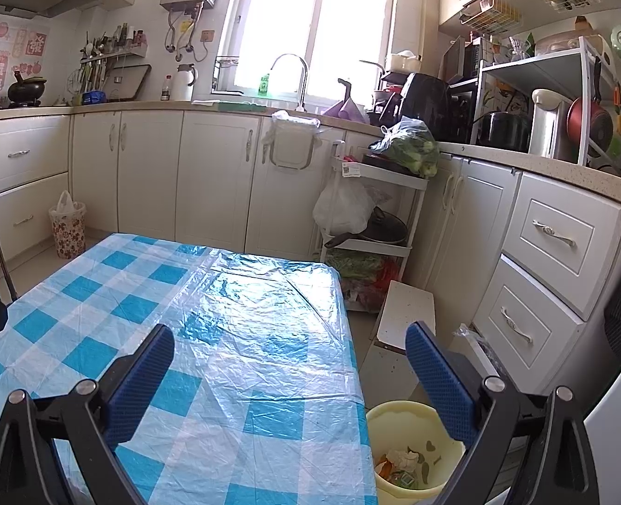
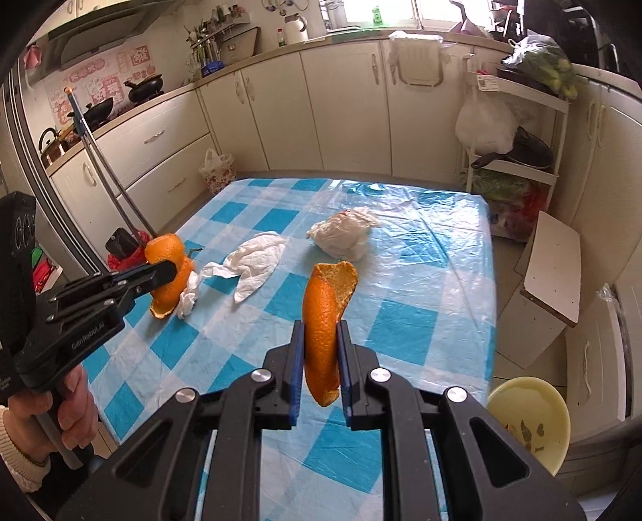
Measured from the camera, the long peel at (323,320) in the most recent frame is 0.117 metres away.
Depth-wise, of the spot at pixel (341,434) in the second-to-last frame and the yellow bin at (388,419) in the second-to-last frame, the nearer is the spot at pixel (341,434) in the second-to-last frame.
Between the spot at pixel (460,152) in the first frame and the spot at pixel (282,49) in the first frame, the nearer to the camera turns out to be the spot at pixel (460,152) in the first frame.
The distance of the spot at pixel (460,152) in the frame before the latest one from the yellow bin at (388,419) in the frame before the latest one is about 0.860 metres.
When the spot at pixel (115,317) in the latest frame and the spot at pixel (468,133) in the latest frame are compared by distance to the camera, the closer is the spot at pixel (115,317) in the latest frame.
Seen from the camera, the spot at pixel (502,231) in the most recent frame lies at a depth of 0.746 metres.
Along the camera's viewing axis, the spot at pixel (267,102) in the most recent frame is 1.046 metres out.
